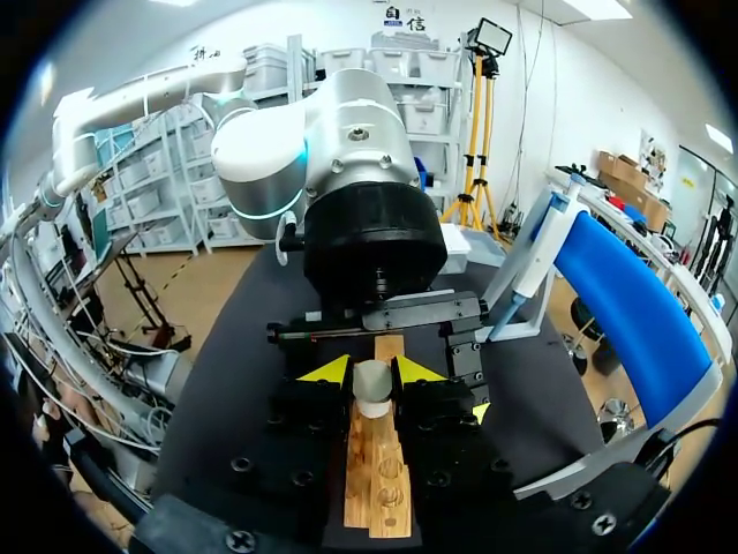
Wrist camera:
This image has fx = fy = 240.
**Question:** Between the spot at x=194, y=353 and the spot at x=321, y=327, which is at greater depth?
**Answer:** the spot at x=194, y=353

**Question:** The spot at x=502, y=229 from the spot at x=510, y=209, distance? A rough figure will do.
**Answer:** ~0.2 m

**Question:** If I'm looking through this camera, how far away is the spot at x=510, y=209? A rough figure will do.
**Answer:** Depth: 2.2 m.

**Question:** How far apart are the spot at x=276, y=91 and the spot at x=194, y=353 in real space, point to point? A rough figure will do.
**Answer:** I get 1.8 m.

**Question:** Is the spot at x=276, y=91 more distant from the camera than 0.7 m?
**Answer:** Yes.

